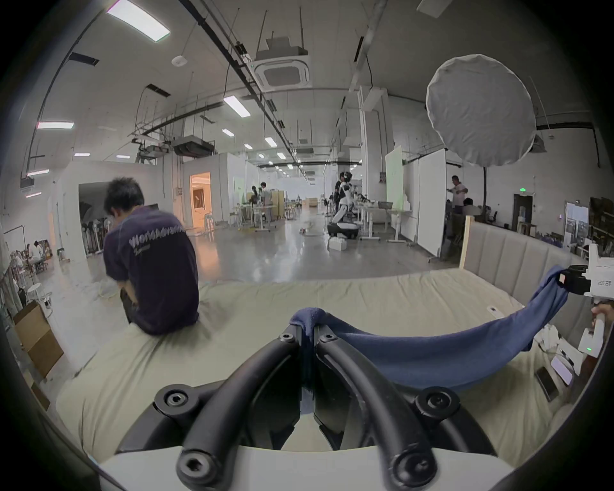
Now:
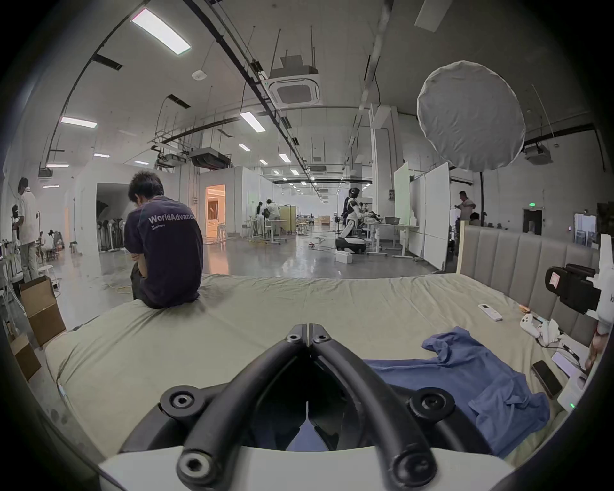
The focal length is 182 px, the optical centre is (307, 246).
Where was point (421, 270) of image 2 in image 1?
[415, 256]
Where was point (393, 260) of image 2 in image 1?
[387, 245]
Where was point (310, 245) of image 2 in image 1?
[301, 231]
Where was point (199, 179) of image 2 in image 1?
[183, 169]
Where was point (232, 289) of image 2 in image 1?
[234, 303]
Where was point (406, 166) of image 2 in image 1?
[399, 149]
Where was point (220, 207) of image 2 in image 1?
[206, 196]
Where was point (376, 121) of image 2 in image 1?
[367, 103]
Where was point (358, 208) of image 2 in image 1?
[349, 193]
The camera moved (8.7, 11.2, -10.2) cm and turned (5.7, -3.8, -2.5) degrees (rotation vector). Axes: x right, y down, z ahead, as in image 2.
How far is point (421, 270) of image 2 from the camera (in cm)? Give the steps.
Match in image 1: (415, 256)
Lens distortion: too large to triangulate
Depth ≈ 271.5 cm
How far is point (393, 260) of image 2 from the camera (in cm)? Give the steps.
Match in image 1: (387, 245)
Lens distortion: too large to triangulate
Depth ≈ 354.8 cm
